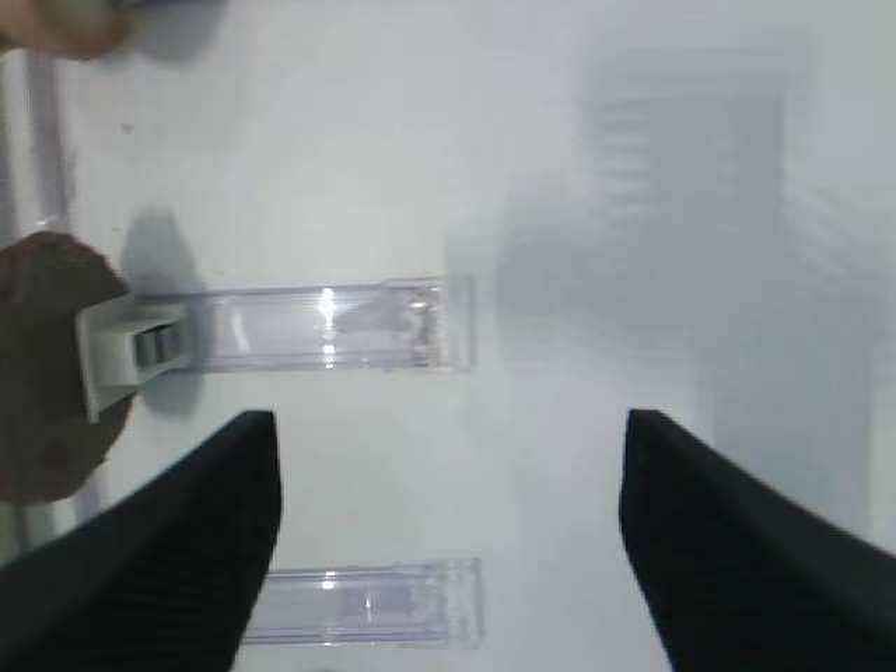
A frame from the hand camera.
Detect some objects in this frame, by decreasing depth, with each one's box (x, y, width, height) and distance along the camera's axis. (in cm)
- clear plastic rail: [244, 559, 240, 89]; 30.6 cm
- clear plastic rail: [144, 279, 328, 93]; 28.2 cm
- white plastic clip: [76, 294, 114, 129]; 24.6 cm
- brown round object: [0, 232, 132, 272]; 22.9 cm
- brown round object: [0, 0, 132, 60]; 21.5 cm

